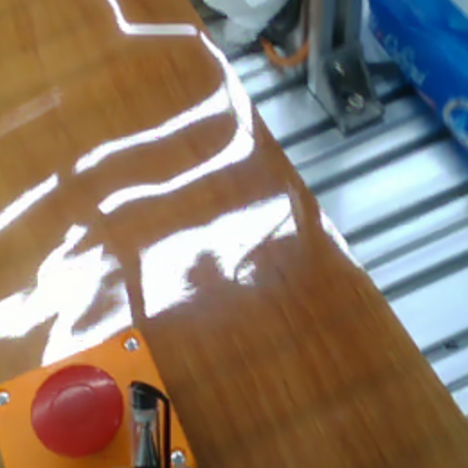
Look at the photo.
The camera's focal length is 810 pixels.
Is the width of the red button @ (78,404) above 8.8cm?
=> no
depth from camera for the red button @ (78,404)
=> About 34.0cm from the camera.
